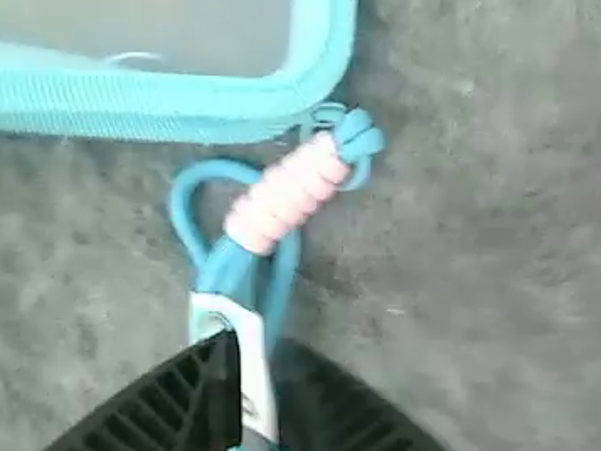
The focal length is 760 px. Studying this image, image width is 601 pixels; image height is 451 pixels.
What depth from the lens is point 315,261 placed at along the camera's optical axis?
20.7 centimetres

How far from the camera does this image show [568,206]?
0.207 meters

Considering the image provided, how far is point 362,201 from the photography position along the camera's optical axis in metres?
0.207

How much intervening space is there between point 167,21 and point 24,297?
0.084m

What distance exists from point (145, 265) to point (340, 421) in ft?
0.358

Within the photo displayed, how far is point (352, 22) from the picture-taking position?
0.196 m

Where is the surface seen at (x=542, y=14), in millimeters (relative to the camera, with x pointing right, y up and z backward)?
(65, 57, -205)

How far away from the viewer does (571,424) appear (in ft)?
0.686

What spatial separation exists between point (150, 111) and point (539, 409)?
131 millimetres

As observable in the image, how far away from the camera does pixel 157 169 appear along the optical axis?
0.206 m

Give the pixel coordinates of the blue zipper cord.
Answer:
[231,273]

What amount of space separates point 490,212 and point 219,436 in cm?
11.4

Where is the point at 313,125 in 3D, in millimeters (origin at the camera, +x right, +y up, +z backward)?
(4, 26, -199)

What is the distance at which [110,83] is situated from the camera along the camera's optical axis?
182 millimetres

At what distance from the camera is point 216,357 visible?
4.95 inches
